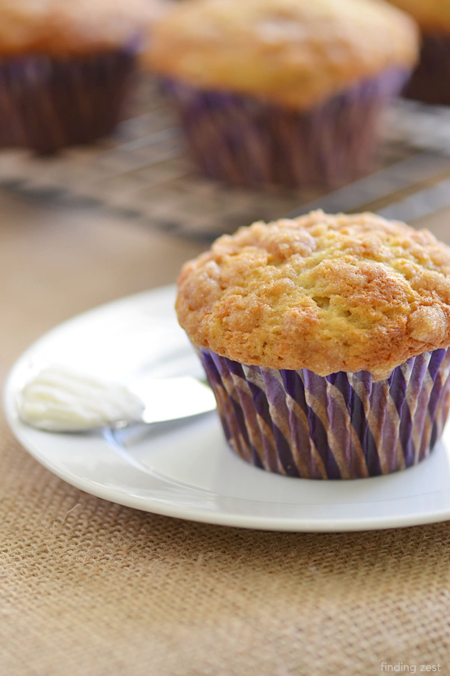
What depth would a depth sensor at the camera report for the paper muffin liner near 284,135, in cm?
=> 39.7cm
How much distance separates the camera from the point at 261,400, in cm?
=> 27.1cm
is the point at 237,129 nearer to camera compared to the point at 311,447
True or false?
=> False
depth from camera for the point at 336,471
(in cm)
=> 27.1cm
